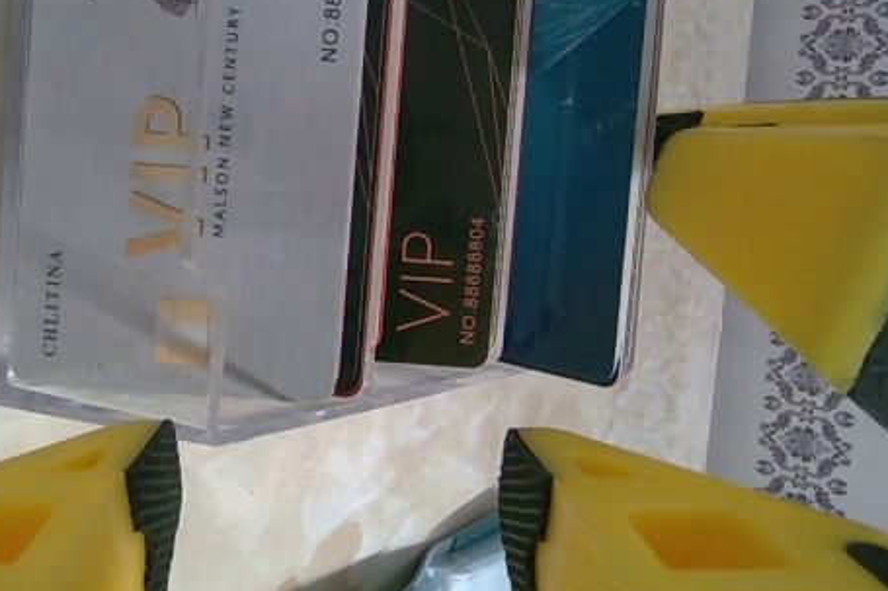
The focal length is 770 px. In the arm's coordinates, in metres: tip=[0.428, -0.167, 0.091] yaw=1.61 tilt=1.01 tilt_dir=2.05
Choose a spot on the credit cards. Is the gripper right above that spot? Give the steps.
Credit cards: pixel (213, 157)
Where the gripper would land: (38, 364)
Error right in the image ≈ 0.019 m
Error up in the image ≈ 0.035 m
Image right, in the arm's axes = (cos(yaw), sin(yaw)) = (cos(1.61), sin(1.61)) = (-0.039, 0.999)
Image up, in the arm's axes = (-sin(yaw), cos(yaw)) = (-0.999, -0.039)
Move = error right × image right + error up × image up = 0.019 × (-0.039, 0.999) + 0.035 × (-0.999, -0.039) = (-0.036, 0.018) m
Target = tip + move = (0.428, -0.167) + (-0.036, 0.018) = (0.392, -0.149) m
Length of the move = √((-0.036)² + 0.018²) = 0.040 m
Lined up (within 0.02 m)? 0.040 ≥ 0.02, so no
